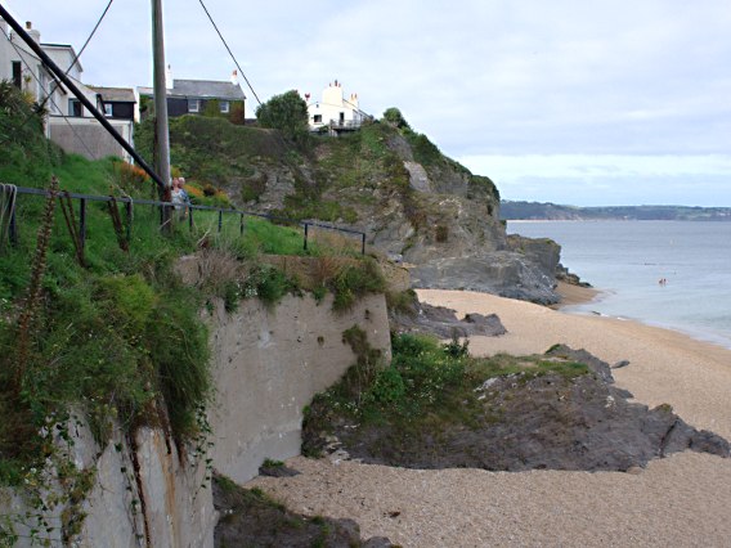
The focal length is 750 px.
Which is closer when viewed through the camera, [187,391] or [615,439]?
[187,391]

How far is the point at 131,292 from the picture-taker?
8.00 metres

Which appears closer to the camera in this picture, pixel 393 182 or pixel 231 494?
pixel 231 494

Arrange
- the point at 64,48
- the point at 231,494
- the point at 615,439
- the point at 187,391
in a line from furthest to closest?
the point at 64,48, the point at 615,439, the point at 231,494, the point at 187,391

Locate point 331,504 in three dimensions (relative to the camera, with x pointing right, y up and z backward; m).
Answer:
(-0.58, -3.95, -12.88)

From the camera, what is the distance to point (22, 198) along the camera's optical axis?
10.1m

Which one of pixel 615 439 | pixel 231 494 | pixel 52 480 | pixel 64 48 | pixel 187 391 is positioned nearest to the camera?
pixel 52 480

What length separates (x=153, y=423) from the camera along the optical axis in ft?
24.0

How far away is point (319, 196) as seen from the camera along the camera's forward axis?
1965 inches

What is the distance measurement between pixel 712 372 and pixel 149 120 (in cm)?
3253

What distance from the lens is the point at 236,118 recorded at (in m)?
56.6

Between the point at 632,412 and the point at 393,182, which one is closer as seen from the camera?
the point at 632,412

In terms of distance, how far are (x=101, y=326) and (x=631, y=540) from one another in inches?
373

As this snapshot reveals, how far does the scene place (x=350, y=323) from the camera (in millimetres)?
16682

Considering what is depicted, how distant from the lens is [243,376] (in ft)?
43.1

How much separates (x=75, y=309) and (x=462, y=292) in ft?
114

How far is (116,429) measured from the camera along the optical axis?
6483 millimetres

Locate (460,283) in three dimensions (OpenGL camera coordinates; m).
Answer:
(5.80, -0.59, -45.92)

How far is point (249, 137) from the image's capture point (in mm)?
50954

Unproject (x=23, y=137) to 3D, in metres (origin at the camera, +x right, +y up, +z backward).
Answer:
(-5.94, 2.38, -13.19)

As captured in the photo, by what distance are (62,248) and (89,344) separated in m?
2.81

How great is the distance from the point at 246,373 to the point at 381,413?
3.75 metres

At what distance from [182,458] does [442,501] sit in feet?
20.2
